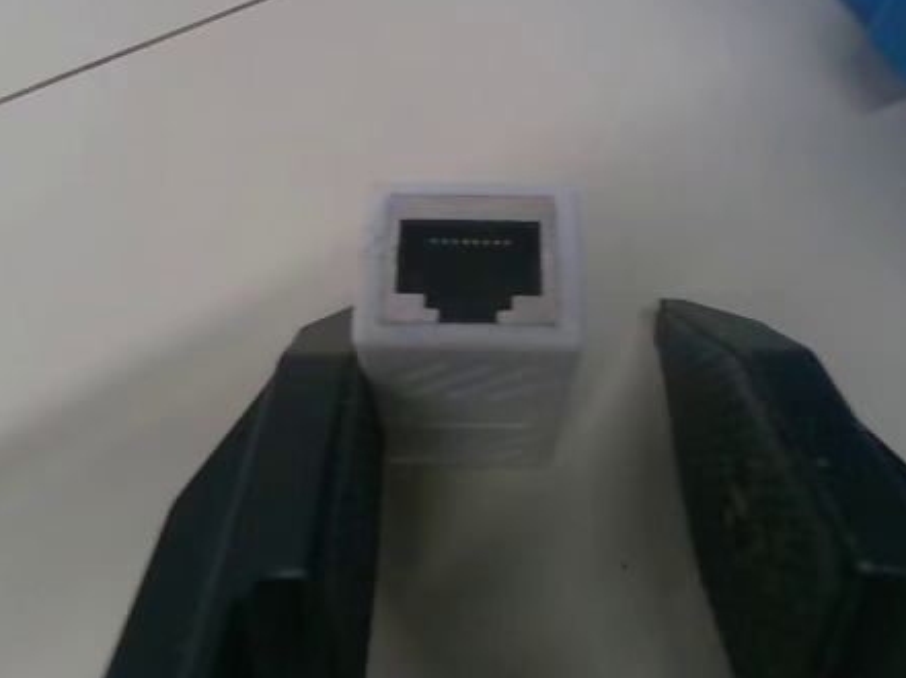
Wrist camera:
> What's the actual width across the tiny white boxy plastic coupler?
The true width of the tiny white boxy plastic coupler is 0.021 m.
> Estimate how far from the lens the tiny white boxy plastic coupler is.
In this image, the depth of the tiny white boxy plastic coupler is roughly 0.075 m.
